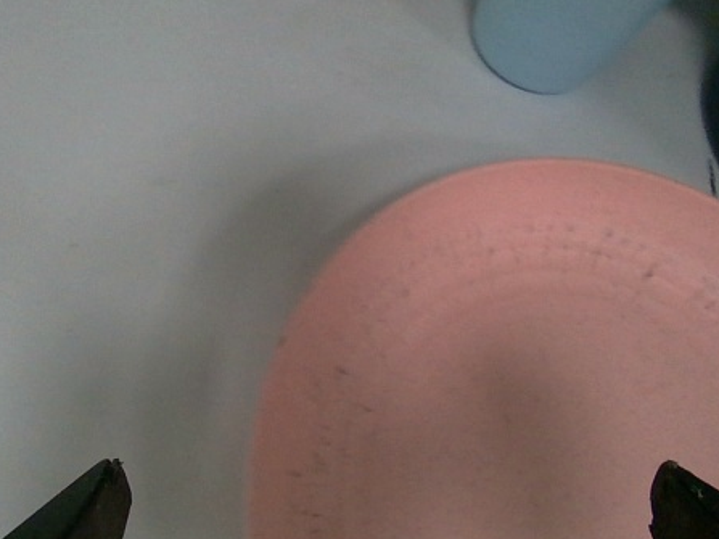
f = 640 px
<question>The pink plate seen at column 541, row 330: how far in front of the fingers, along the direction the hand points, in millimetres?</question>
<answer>111 millimetres</answer>
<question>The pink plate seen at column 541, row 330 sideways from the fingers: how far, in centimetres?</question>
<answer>6.7 centimetres to the right</answer>
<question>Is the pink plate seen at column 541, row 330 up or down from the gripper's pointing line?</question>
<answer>down</answer>
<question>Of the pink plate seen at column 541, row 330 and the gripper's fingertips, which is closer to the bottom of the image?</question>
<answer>the gripper's fingertips</answer>
